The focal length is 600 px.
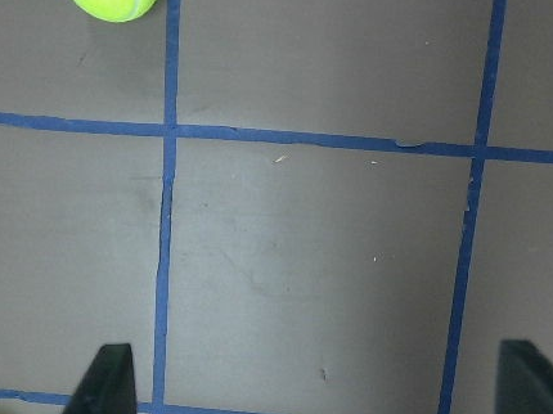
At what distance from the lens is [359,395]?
1.640 feet

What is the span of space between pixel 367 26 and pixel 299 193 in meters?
0.135

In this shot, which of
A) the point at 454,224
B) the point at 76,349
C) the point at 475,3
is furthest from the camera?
the point at 76,349

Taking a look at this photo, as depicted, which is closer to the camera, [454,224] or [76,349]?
[454,224]

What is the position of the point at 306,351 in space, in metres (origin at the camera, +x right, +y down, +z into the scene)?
(0.025, 0.119, 0.495)

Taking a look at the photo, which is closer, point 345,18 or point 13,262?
point 345,18

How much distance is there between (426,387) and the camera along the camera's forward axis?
496 millimetres

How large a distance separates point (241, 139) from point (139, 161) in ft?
0.269

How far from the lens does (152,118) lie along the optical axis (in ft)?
1.529

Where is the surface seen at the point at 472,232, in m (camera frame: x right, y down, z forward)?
(0.153, 0.020, 0.472)

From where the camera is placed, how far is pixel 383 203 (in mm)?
471

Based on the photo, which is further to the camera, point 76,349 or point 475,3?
point 76,349

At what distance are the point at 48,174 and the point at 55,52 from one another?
0.095 meters

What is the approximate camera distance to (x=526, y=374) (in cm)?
12.7

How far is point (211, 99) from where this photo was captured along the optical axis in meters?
0.462

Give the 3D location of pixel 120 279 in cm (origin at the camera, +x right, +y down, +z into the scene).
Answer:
(-12.7, 5.9, 49.0)

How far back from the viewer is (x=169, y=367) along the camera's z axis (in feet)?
1.646

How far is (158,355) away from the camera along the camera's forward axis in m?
0.500

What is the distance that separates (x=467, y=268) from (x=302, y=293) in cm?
13.2

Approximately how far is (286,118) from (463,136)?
0.445 ft

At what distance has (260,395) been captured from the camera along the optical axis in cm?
50.3

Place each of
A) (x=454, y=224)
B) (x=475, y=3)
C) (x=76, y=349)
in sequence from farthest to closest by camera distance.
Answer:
(x=76, y=349) → (x=454, y=224) → (x=475, y=3)

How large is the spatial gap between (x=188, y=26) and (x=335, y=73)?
0.116 m
